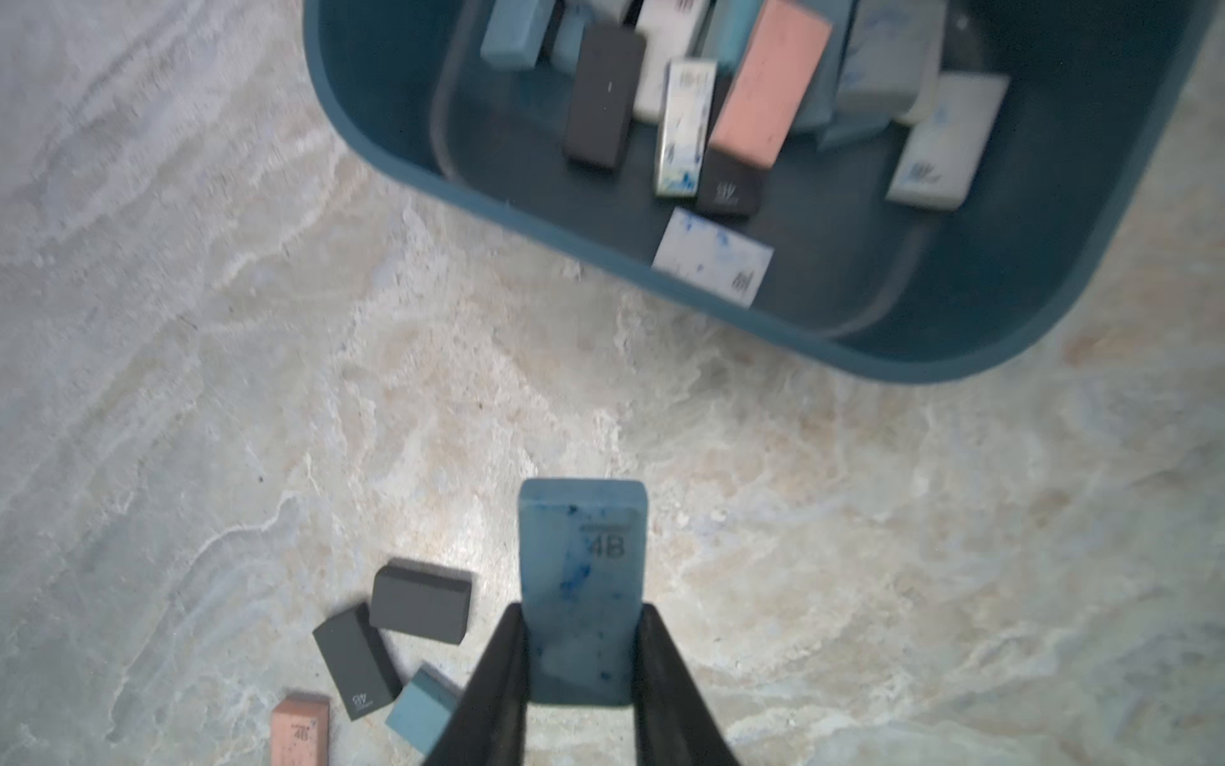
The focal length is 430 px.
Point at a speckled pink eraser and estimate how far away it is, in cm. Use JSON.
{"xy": [788, 38], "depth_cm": 14.9}
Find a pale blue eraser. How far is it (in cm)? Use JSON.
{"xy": [580, 517], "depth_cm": 8.2}
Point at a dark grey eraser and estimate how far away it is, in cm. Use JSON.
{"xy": [418, 602], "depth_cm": 19.8}
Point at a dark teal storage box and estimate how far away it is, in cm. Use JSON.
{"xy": [908, 296], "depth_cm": 17.1}
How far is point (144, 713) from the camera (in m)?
0.224
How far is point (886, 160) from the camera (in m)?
0.178
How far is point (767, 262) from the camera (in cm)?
17.6
